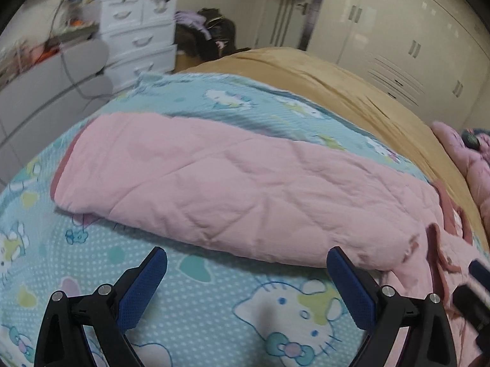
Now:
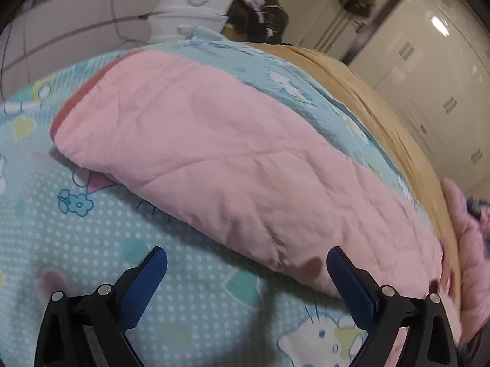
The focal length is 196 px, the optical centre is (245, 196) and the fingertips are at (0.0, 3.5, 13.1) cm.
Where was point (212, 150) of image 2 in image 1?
[144, 177]
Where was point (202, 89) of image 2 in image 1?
[135, 137]
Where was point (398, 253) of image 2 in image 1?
[356, 210]
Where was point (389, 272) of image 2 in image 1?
[339, 230]
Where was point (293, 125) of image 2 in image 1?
[213, 134]
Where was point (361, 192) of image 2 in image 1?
[298, 166]
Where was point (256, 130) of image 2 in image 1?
[176, 151]
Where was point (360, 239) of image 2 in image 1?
[286, 206]
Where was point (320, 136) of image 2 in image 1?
[248, 132]
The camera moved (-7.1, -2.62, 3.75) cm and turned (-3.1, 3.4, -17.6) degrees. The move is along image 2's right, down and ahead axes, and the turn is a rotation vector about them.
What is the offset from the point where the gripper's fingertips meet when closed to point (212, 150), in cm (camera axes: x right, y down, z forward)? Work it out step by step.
In image 1: (144, 177)
Lens distortion: too large to triangulate
Estimated depth ~ 12.0 cm
Right of the camera = (x - centre x) * depth / focal length = (212 - 245) * 12.0 / 196 = -2.0 cm
Down from the camera = (y - centre y) * depth / focal length = (150 - 196) * 12.0 / 196 = -2.8 cm
Offset = (right, down, depth) - fingertips = (-2.0, -2.8, 12.0) - (0.0, 3.5, 13.1) = (-2.0, -6.3, -1.1) cm
Would the fingertips close on that exact spot? no
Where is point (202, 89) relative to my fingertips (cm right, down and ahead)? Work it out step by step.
In image 1: (135, 137)
Lens distortion: too large to triangulate
Estimated depth ~ 14.2 cm
Right of the camera ~ -3.6 cm
Down from the camera ~ -8.8 cm
Offset = (right, down, depth) - fingertips = (-3.6, -8.8, 14.2) - (0.0, 3.5, 13.1) = (-3.6, -12.3, 1.1) cm
Would the fingertips close on that exact spot? no
